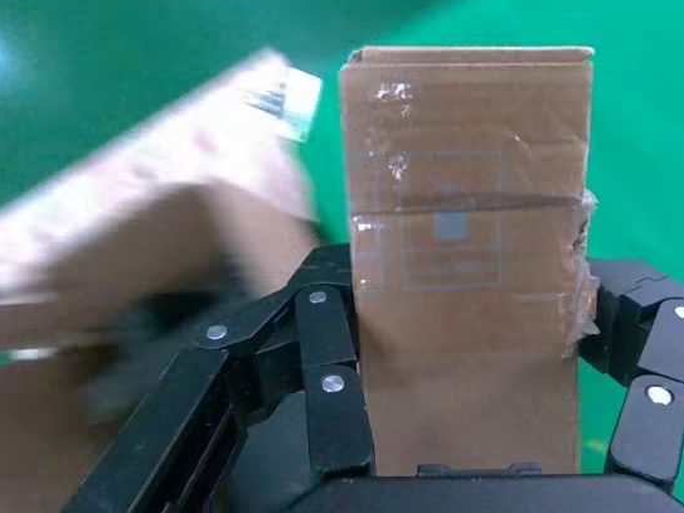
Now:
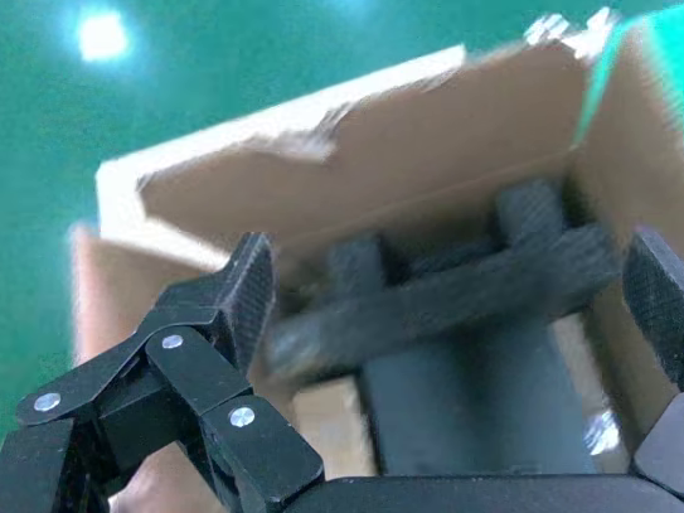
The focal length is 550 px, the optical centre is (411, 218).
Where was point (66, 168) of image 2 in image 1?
out of view
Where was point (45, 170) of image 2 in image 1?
out of view
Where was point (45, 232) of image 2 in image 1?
out of view
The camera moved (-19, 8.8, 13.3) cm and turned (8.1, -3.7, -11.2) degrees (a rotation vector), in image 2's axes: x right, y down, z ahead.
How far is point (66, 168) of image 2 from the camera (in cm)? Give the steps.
Same point in image 1: out of view, so can't triangulate
Depth by eye ~ 48.5 cm
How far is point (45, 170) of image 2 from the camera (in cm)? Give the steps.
Same point in image 1: out of view, so can't triangulate
Depth by eye ~ 48.7 cm
